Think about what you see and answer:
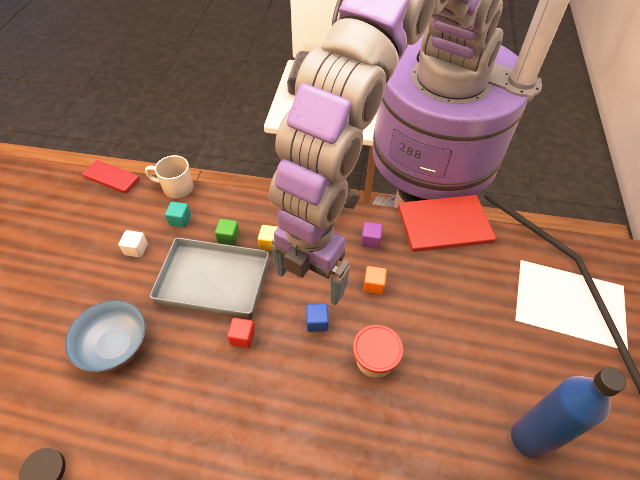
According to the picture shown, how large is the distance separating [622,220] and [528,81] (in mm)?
1423

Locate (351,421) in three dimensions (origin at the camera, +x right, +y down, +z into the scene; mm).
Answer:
(58, 332, 873)

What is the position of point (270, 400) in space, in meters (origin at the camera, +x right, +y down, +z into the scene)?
(-0.093, 0.301, 0.894)

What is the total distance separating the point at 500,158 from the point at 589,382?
25.48 inches

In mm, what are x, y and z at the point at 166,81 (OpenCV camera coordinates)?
(-869, -897, 2695)

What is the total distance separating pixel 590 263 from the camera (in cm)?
108.3

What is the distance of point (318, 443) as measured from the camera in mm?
850

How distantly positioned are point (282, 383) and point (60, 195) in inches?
29.60

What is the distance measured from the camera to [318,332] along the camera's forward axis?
0.978 meters

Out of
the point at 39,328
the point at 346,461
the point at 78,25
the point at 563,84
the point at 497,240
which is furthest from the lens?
the point at 78,25

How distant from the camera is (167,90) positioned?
264.6 centimetres

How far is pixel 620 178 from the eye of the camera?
2.232m

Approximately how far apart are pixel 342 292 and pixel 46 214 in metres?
0.824

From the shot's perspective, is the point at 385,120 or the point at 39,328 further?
the point at 385,120

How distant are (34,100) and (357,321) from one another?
8.074 ft

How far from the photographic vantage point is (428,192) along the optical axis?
1.185 metres

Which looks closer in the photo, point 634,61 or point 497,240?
point 497,240

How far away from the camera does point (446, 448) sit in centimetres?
84.6

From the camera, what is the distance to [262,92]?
103.97 inches

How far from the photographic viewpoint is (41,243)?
1107 millimetres

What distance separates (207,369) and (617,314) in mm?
855

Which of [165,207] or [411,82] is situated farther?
[165,207]

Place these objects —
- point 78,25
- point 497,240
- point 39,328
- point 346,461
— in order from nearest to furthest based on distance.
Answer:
1. point 346,461
2. point 39,328
3. point 497,240
4. point 78,25
